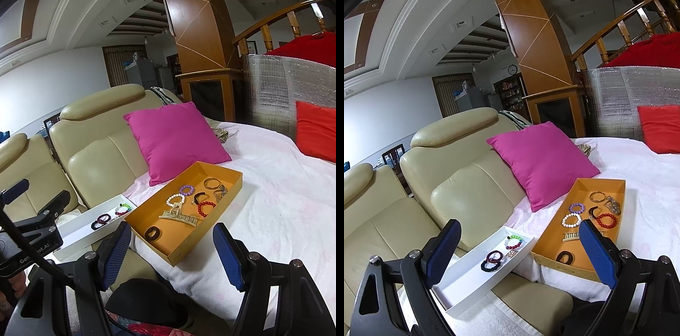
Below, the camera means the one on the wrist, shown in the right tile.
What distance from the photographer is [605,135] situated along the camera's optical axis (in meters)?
1.149

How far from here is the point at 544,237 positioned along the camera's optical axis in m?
0.399

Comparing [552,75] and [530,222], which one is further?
[552,75]

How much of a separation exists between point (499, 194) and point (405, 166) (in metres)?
0.433

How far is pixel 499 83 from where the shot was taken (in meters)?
4.999

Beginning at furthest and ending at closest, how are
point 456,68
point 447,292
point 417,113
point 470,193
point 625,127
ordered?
point 456,68 > point 417,113 > point 625,127 > point 470,193 > point 447,292

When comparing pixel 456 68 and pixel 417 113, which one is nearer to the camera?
pixel 417 113

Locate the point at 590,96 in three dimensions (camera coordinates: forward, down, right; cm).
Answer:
(106.6, -58.6, 61.7)

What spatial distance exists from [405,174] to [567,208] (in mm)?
698

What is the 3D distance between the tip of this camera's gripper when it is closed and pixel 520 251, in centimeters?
32.4

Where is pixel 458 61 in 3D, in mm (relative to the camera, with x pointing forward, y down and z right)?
(3497, -2978, -1497)

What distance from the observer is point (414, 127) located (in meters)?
3.260

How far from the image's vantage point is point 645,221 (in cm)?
32.8

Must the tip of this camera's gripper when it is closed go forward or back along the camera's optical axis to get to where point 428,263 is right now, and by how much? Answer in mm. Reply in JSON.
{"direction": "back", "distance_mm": 63}

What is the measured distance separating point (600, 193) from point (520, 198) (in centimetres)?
31.7

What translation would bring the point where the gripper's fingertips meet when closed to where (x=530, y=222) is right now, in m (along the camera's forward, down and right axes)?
(0.410, 0.150, 0.058)

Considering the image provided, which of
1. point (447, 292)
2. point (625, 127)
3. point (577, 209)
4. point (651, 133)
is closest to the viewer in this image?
point (447, 292)

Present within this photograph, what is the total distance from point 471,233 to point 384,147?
3.512 m

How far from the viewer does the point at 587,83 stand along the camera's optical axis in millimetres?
1022

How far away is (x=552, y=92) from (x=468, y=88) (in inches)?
141.12

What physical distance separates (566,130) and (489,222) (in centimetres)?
91.0

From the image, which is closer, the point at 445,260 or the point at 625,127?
the point at 445,260

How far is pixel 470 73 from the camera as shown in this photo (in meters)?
4.529

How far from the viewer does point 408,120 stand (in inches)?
123.19

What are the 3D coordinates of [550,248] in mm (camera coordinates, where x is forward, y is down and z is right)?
(395, 225, 107)

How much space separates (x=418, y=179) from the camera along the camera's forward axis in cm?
56.7

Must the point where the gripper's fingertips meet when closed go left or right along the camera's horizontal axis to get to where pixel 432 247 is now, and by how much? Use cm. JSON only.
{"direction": "left", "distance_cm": 5.3}
